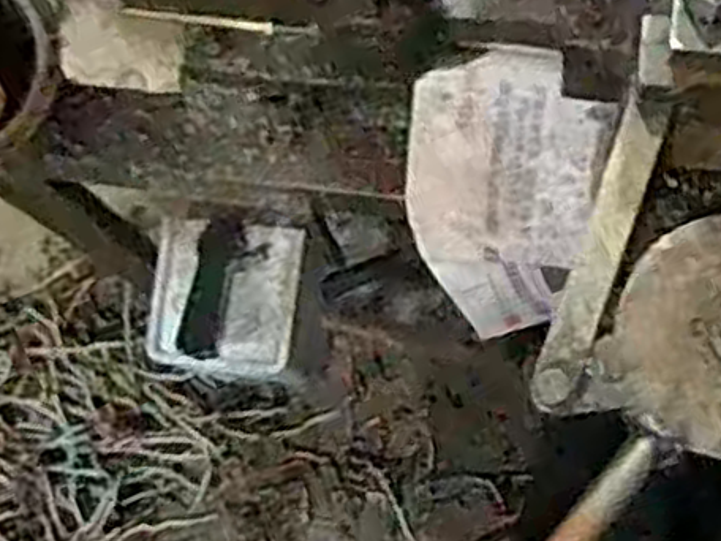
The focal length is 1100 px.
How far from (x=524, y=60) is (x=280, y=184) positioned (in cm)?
16.9

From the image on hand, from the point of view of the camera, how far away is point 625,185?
44.8 centimetres

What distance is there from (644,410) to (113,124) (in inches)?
15.22

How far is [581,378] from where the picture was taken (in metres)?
0.440

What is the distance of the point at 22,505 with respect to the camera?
129.6 cm

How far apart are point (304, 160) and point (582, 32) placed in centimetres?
21.9

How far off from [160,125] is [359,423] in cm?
69.7

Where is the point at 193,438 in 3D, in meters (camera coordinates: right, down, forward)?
(-0.193, 0.199, 1.315)

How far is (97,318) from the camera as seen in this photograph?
1321mm

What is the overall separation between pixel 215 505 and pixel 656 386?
3.140ft

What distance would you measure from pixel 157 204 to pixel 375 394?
2.171 feet

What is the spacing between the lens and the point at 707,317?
0.439 meters

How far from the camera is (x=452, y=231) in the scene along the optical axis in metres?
0.665

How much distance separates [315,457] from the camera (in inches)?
52.03

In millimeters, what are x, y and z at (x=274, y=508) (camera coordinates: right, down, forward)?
(-101, 284, 1315)

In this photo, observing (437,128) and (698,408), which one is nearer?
(698,408)

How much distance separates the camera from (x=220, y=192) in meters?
0.695

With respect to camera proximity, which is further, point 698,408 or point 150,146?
point 150,146

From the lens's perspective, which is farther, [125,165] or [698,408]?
[125,165]

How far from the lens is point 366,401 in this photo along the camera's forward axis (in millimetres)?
1321

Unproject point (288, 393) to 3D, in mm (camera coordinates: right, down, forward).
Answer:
(-84, 148, 1331)
